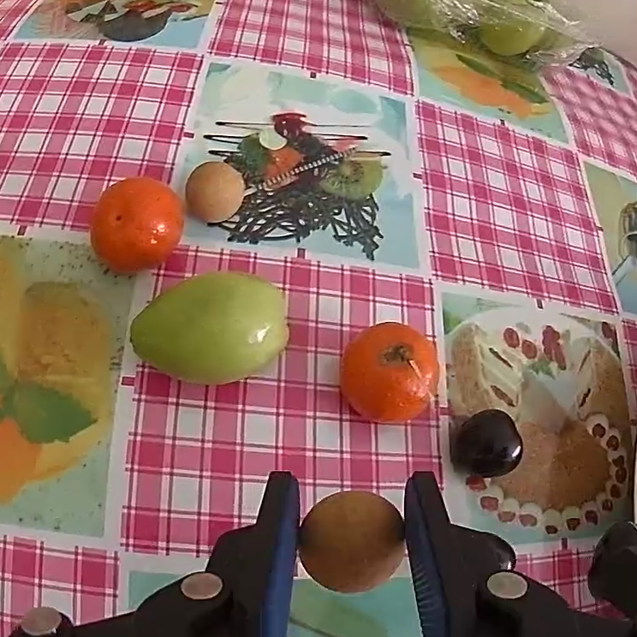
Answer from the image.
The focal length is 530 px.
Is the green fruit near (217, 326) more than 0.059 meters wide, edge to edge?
No
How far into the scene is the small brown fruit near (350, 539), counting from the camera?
0.116 meters
